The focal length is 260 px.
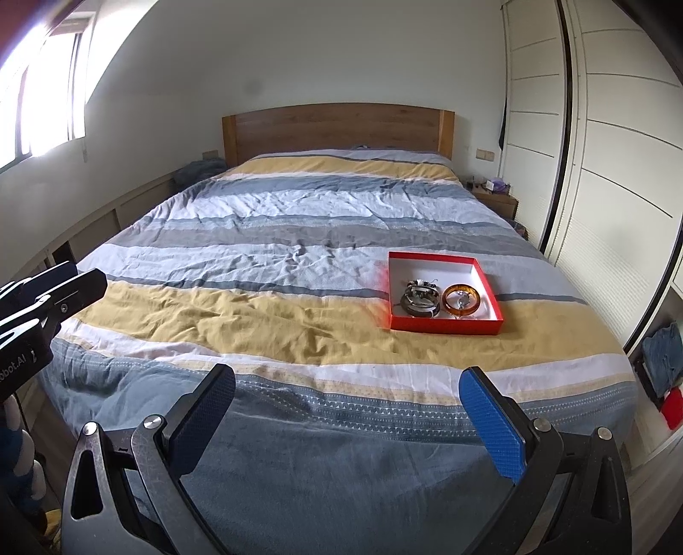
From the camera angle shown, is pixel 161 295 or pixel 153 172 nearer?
pixel 161 295

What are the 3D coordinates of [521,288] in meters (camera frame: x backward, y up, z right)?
(-0.512, 0.005, 0.401)

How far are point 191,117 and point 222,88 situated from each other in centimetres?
38.8

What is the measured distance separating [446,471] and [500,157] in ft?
7.793

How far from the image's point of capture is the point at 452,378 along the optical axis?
337 mm

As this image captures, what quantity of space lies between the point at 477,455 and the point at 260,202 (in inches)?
43.38

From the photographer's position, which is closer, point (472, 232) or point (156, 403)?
point (156, 403)

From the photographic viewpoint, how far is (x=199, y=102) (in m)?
1.572

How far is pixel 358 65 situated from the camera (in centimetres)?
145.4

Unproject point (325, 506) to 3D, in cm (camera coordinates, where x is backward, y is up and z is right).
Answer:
(-18.5, -20.1, -2.1)

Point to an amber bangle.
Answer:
(464,300)

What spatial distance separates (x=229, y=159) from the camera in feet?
6.153

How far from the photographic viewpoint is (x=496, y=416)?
7.4 cm

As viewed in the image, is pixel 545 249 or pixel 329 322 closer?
pixel 329 322

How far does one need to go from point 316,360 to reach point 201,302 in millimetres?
280

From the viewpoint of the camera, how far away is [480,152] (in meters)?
1.780

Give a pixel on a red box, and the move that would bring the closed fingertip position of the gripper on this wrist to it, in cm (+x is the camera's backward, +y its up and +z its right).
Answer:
(444, 327), offset (-28.4, -2.4, 16.0)

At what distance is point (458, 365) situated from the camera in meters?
0.361

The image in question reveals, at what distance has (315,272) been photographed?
1.883 feet
